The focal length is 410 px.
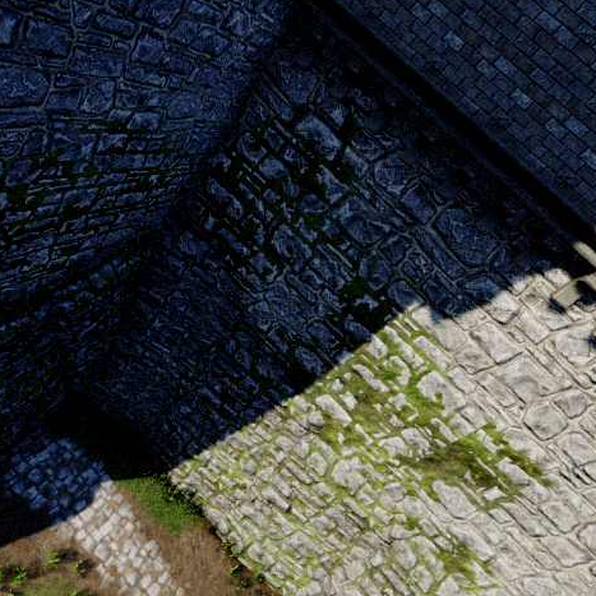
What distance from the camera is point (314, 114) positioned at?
8887 millimetres

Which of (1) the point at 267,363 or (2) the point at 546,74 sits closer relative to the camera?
(2) the point at 546,74

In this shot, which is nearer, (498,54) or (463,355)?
(498,54)

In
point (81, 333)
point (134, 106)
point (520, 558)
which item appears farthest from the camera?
point (520, 558)

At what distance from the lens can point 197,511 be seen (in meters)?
13.3

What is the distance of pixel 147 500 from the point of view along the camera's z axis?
489 inches

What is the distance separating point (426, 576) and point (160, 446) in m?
8.61

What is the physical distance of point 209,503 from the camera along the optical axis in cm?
1328

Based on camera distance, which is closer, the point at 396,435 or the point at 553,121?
the point at 553,121

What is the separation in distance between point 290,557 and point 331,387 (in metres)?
6.07

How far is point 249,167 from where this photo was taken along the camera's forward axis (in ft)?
32.3

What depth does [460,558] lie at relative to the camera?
11572mm

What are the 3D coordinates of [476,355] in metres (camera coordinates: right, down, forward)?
(3.90, 1.26, 9.48)

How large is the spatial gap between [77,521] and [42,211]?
8925 millimetres

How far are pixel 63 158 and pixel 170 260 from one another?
5.08m

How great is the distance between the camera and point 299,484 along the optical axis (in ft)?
40.0

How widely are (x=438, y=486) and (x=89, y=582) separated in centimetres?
935

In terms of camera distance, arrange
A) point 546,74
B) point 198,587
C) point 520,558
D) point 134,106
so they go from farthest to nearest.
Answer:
point 198,587
point 520,558
point 546,74
point 134,106

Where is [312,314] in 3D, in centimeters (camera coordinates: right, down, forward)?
(31, 42, 1064)

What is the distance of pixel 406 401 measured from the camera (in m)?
10.5

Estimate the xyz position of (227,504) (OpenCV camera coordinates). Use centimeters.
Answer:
(-231, 662, 1308)

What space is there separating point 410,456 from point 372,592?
4.69 meters

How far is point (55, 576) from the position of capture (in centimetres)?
987
